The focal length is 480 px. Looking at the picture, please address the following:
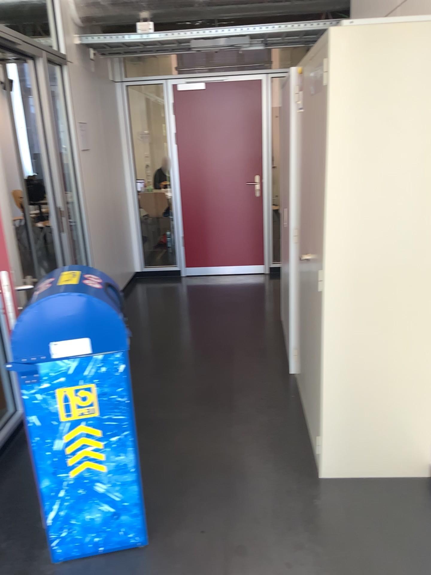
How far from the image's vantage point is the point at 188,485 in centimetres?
222

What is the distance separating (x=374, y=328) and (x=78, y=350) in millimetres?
1207

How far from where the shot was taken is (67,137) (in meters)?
3.63

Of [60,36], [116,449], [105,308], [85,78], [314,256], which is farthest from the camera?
[85,78]

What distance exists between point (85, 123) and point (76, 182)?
58cm

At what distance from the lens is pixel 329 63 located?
5.68ft

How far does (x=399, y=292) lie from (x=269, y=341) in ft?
6.04

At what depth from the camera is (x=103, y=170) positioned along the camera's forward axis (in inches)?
182

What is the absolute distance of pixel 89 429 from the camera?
5.62 feet

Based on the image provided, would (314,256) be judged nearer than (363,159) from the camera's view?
No

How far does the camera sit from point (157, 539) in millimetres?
1930

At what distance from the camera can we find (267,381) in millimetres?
3121

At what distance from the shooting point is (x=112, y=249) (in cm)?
488

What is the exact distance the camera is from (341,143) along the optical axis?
5.91 feet

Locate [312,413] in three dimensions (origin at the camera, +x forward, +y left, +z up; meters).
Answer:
(2.33, -0.47, -0.62)

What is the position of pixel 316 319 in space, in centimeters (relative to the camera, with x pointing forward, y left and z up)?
(205, -43, -14)

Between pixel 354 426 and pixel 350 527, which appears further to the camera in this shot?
pixel 354 426

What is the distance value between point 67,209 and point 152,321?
121 cm

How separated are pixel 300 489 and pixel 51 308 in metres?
1.39

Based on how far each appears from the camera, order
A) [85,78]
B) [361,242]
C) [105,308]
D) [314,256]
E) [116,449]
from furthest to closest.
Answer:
[85,78]
[314,256]
[361,242]
[116,449]
[105,308]

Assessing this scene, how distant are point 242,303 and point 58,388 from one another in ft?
9.93

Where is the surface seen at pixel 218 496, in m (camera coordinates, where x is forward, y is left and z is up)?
(2.14, -0.01, -0.94)

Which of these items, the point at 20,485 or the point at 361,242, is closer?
the point at 361,242
